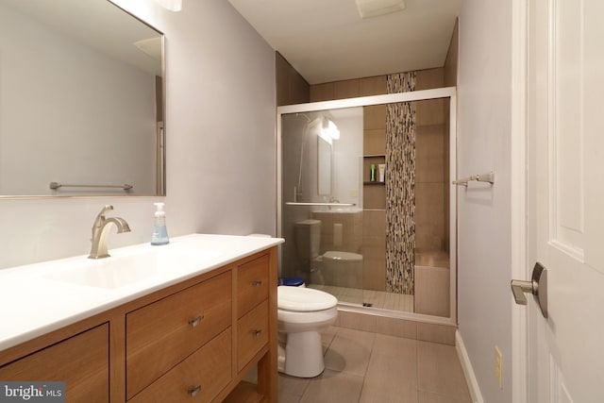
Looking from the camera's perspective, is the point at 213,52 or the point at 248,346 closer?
the point at 248,346

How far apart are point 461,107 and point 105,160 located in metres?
2.17

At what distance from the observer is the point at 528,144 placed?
75 cm

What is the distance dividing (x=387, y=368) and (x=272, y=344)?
91cm

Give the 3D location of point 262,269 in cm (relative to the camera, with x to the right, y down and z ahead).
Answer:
(-18, 31, 133)

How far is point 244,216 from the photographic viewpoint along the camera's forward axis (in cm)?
219

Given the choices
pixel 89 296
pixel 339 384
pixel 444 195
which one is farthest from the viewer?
pixel 444 195

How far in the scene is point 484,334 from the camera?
1.37m

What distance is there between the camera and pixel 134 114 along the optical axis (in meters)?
1.34

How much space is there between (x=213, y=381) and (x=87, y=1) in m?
1.55

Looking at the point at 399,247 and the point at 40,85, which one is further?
the point at 399,247

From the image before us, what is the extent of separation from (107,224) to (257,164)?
4.55 feet

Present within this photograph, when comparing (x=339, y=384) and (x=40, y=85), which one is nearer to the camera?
(x=40, y=85)

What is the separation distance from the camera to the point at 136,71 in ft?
4.39

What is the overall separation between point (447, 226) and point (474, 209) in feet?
3.04

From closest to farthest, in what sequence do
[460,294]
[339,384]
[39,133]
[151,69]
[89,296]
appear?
[89,296] < [39,133] < [151,69] < [339,384] < [460,294]

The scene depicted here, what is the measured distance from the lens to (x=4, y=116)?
3.03ft

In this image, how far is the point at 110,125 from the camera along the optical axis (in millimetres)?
1244

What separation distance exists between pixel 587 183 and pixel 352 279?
2.24 m

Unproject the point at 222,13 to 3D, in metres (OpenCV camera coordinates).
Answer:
(-0.53, -1.25, 1.92)

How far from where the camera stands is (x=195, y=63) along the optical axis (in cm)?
168

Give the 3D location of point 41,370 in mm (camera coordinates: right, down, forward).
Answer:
(-492, 319, 545)

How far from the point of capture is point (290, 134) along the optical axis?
2705 mm
